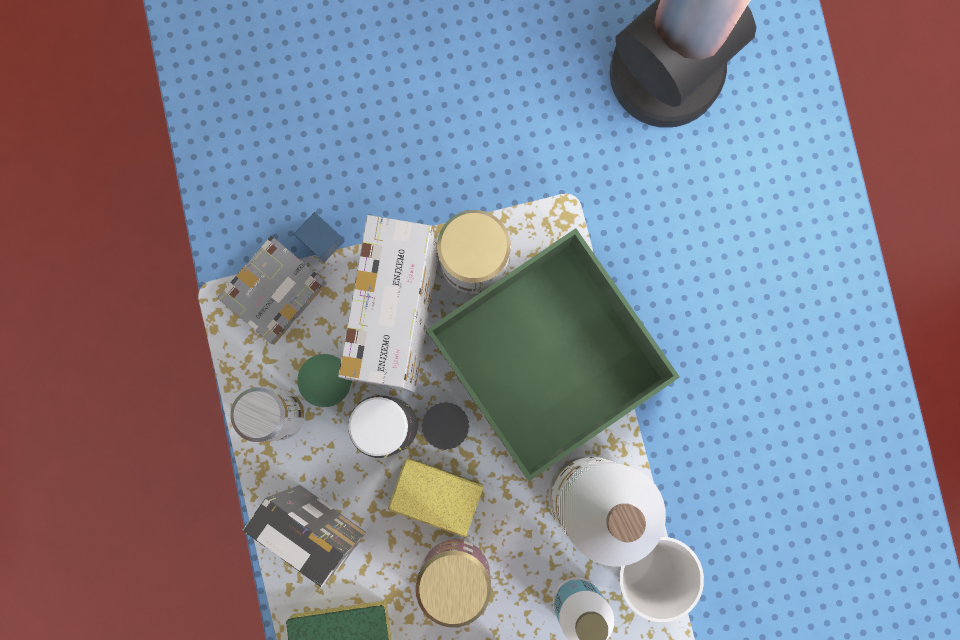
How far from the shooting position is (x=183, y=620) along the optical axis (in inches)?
83.13

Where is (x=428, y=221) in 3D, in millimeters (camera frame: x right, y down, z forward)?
(-57, -108, 1237)

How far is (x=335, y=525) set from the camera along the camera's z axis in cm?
111.7

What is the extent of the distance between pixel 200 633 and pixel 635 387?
4.075ft

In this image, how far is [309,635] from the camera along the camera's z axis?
1.162 meters

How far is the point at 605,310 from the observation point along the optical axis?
122.5 centimetres

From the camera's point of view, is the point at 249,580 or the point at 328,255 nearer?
the point at 328,255

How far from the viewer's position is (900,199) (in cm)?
218.5

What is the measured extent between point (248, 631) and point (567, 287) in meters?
1.203

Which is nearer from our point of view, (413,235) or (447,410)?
(413,235)

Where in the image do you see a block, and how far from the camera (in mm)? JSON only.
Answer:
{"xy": [319, 237], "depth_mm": 1199}

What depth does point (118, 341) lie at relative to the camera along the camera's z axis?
215.8 centimetres

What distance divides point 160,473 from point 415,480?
110.6 cm

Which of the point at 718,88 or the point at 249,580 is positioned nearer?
the point at 718,88

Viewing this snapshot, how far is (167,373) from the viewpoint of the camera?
7.061ft

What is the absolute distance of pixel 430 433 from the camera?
1194 millimetres

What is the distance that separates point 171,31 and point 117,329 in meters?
1.028

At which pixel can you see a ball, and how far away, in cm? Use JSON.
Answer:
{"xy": [322, 381], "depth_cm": 116.4}

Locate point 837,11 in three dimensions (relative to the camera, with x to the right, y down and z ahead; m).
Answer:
(0.706, -0.609, 2.218)
